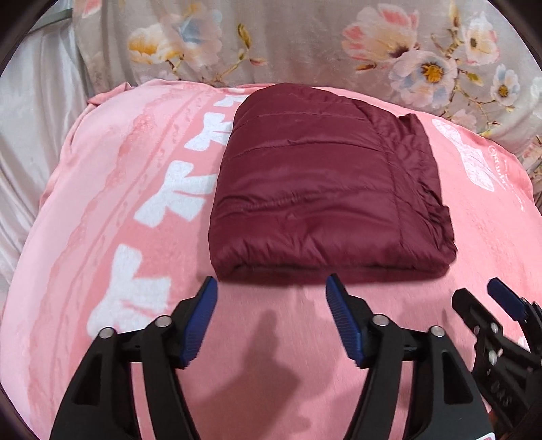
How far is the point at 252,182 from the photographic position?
173mm

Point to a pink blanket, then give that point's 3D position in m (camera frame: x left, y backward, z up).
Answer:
(102, 202), at (0.253, -0.235, 0.036)

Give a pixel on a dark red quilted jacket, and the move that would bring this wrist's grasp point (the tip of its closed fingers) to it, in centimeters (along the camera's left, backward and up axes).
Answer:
(324, 189), offset (-4.3, -3.6, 6.5)

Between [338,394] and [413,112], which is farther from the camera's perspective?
[413,112]

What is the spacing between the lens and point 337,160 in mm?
176

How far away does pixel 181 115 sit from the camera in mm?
335

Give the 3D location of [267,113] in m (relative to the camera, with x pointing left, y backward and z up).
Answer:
(0.005, -0.213, 0.128)

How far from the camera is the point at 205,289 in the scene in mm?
95

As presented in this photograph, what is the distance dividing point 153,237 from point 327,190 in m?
0.179

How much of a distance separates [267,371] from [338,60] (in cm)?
55.6

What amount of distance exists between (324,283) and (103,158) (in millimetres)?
405

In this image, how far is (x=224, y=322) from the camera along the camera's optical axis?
0.153 m

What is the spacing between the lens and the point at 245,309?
0.526 ft

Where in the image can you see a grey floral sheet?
(304,44)

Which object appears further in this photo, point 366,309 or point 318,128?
point 318,128

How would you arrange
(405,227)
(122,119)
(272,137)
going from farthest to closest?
1. (122,119)
2. (272,137)
3. (405,227)

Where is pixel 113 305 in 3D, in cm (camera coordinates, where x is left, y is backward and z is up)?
(15.1, -14.6, -7.4)

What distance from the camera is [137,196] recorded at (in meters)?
0.240

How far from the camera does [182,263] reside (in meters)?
0.182
